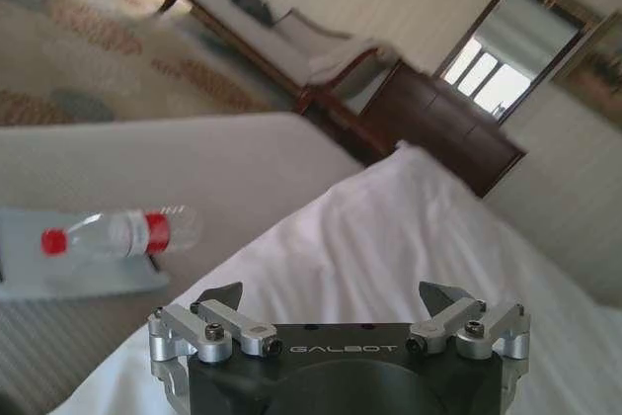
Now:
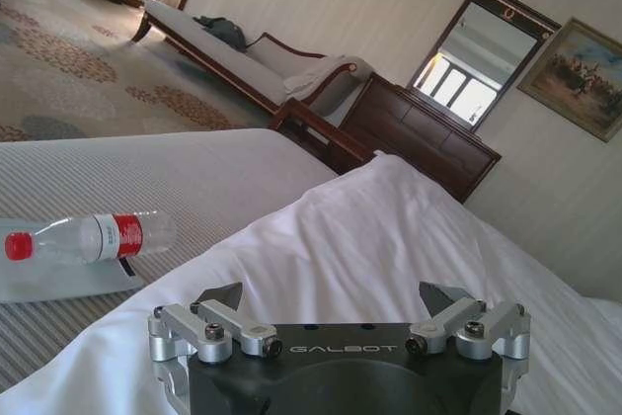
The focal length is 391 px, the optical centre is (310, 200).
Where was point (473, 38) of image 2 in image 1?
[510, 23]
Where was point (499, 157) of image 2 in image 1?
[523, 153]
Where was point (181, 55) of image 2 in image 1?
[206, 29]
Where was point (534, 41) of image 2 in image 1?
[574, 31]
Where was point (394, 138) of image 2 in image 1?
[417, 127]
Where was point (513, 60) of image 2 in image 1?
[550, 51]
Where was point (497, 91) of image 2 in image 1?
[528, 82]
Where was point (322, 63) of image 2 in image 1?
[349, 45]
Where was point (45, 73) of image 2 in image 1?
[73, 44]
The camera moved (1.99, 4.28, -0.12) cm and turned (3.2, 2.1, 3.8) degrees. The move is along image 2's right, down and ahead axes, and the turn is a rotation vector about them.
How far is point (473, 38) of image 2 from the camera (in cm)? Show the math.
Same point in image 1: (510, 23)
Lens distortion: small
With the camera's turn undone = (510, 23) rotated by (-3.2, -2.1, -3.8) degrees = (477, 40)
Disparity in x = 477 - 473 = 4 px, too small to triangulate
Estimated depth ≈ 312.8 cm
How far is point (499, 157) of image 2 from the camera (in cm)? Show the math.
Same point in image 1: (523, 153)
Lens distortion: small
With the camera's turn undone = (523, 153) rotated by (-3.2, -2.1, -3.8) degrees = (501, 163)
Disparity in y = 163 - 157 = 6 px, too small to triangulate
Estimated depth ≈ 285.5 cm
